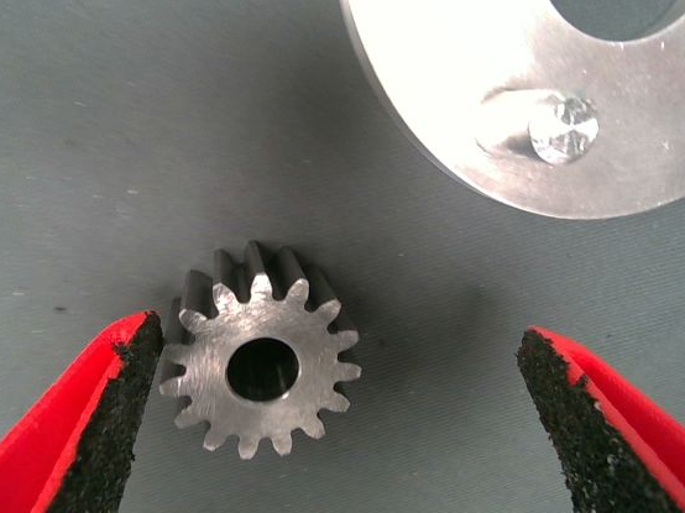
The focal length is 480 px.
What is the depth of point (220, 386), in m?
0.098
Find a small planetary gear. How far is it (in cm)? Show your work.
Position in the image: (257, 367)
Endpoints: (241, 455), (287, 248)
Apparent size = sqrt((287 - 241)**2 + (455 - 248)**2) = 212 px
True size ~ 4.6 cm
Distance = focal length * true size / apparent size = 480 * 4.6 / 212 = 10.4 cm
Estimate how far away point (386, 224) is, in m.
0.119
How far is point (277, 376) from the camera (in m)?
0.105
